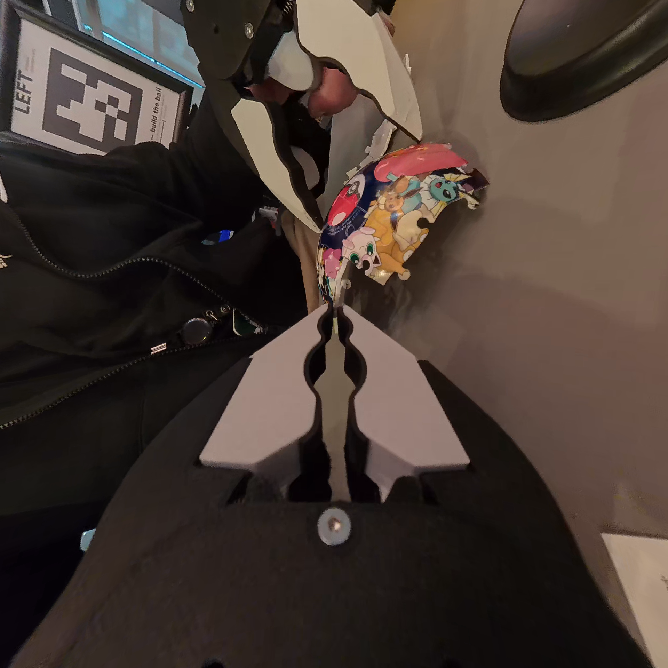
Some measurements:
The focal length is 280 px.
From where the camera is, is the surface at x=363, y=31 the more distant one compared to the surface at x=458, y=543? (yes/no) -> Yes
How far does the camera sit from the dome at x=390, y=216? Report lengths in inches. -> 5.4
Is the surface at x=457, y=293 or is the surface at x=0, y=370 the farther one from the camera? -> surface at x=0, y=370
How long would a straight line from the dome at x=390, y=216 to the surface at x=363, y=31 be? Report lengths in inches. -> 3.5
